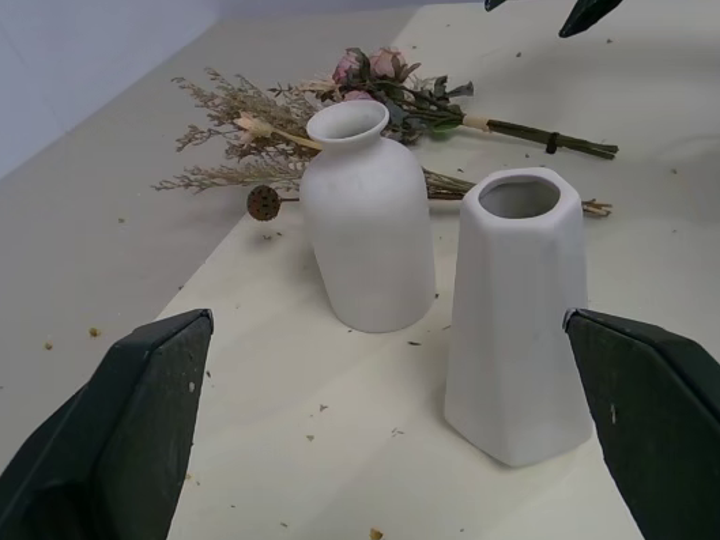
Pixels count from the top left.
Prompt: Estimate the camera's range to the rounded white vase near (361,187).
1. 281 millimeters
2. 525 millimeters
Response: 1

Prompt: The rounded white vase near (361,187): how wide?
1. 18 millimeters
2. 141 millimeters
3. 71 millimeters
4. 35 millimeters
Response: 3

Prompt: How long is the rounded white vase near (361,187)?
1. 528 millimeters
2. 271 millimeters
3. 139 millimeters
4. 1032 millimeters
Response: 3

